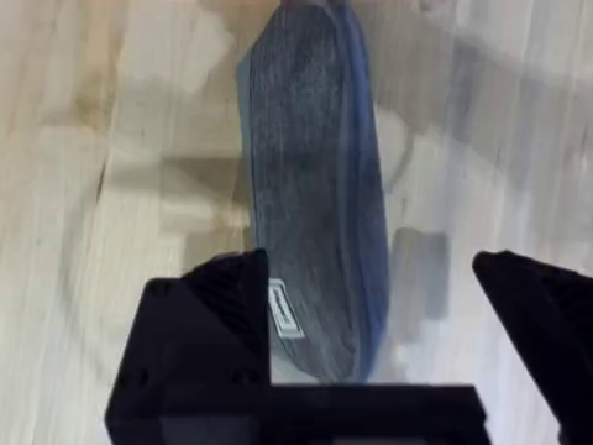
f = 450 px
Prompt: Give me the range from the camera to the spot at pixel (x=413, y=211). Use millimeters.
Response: 324 millimeters

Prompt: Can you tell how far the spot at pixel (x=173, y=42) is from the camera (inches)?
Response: 12.0 inches

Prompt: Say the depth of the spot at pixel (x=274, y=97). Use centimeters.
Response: 25.9 centimeters

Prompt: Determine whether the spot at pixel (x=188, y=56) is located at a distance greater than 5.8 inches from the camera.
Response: Yes

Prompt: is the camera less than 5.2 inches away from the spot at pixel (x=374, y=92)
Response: No

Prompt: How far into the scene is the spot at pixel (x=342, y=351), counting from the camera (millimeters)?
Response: 229 millimeters

